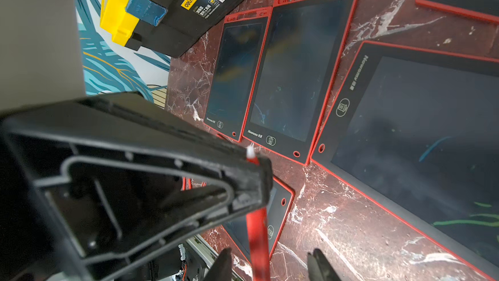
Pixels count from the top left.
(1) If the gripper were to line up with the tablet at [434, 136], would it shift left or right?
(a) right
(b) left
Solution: a
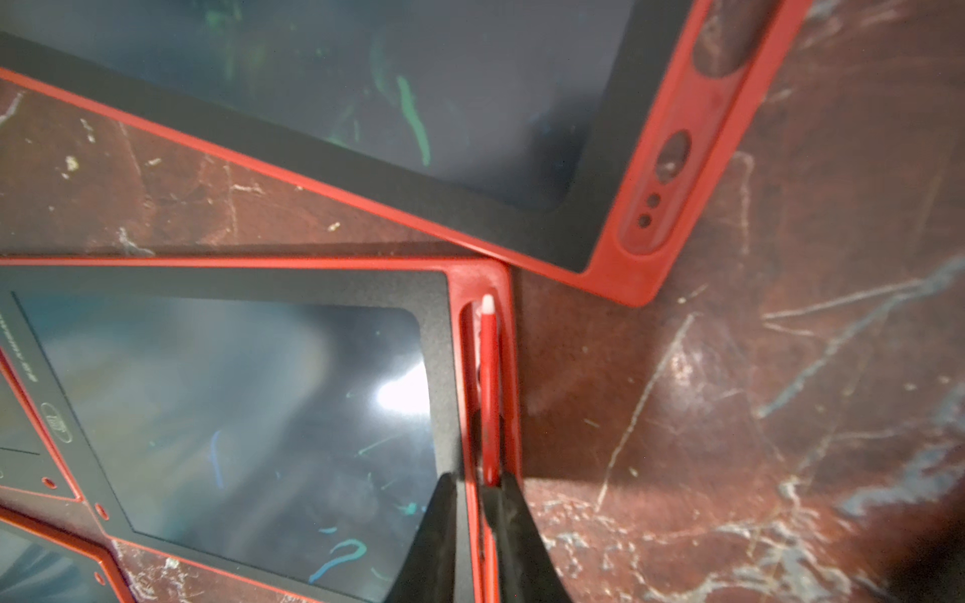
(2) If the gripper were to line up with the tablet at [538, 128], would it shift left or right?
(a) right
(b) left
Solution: a
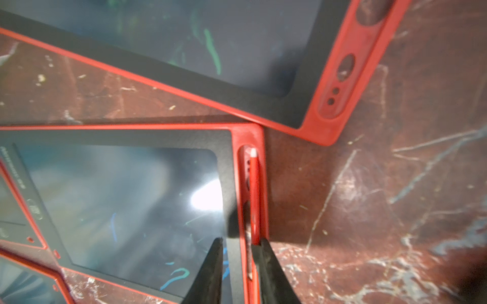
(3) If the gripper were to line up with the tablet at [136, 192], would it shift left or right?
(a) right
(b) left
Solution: b
